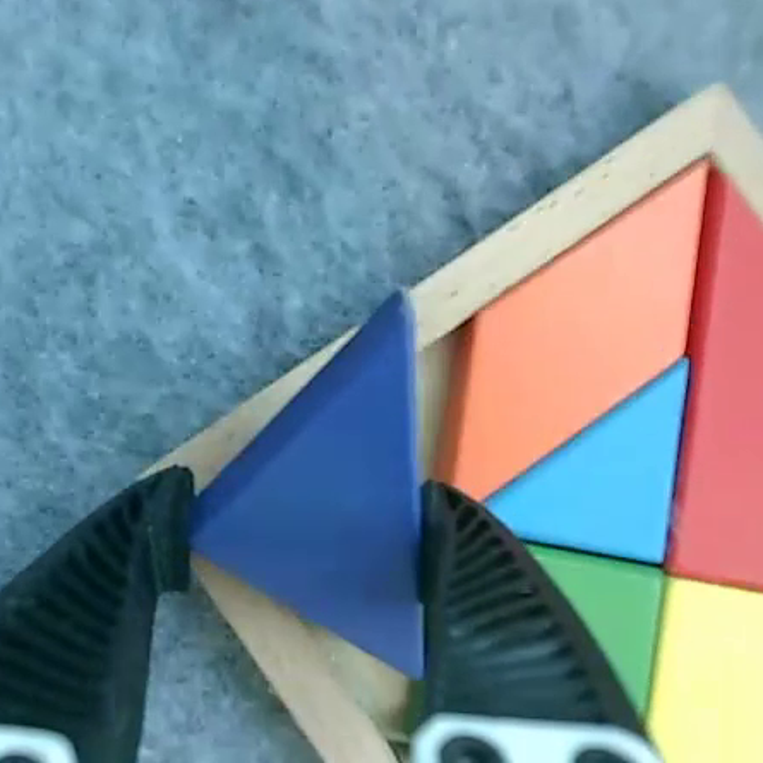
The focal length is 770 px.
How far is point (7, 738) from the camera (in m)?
0.073
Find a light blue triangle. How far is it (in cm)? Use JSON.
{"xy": [612, 480], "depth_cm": 12.4}
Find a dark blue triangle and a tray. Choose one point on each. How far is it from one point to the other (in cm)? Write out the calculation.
Dark blue triangle: pixel (328, 489), depth ≈ 10.4 cm
Tray: pixel (580, 215), depth ≈ 12.8 cm
Gap in the image plane ≈ 6.0 cm
Depth gap = 12.8 − 10.4 = 2.4 cm
Straight-line distance = √(gap in the image plane² + depth gap²) = √(6.0² + 2.4²) = 6.5 cm
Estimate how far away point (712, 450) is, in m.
0.126
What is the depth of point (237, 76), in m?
0.135
